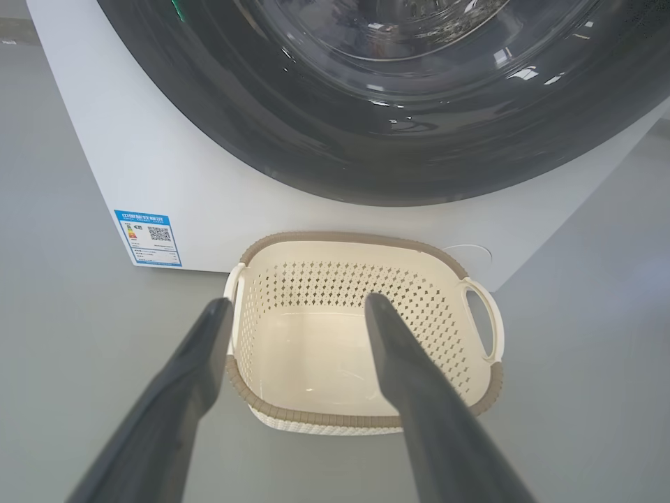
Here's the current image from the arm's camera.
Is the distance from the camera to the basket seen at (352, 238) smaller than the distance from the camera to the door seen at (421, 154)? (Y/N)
N.

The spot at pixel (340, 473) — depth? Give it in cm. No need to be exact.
39

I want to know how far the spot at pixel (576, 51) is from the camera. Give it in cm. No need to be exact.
26

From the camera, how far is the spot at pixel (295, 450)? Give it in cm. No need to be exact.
39

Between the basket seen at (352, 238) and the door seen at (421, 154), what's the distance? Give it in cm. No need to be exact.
16

